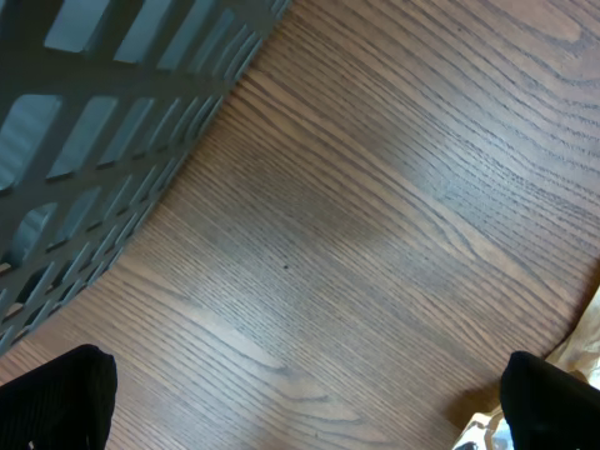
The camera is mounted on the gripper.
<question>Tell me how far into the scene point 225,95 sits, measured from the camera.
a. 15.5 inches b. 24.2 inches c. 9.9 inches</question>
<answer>c. 9.9 inches</answer>
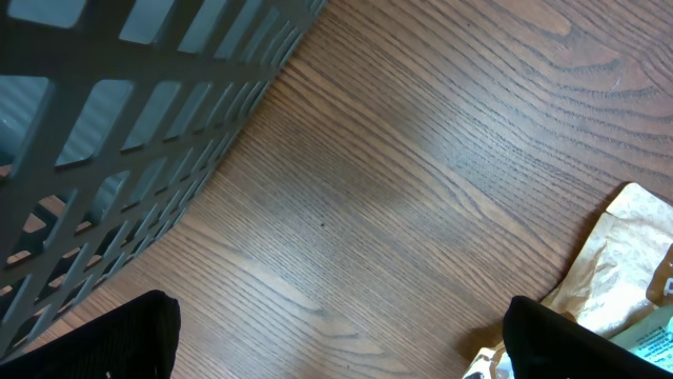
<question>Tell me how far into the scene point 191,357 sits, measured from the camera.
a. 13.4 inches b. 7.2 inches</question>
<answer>a. 13.4 inches</answer>
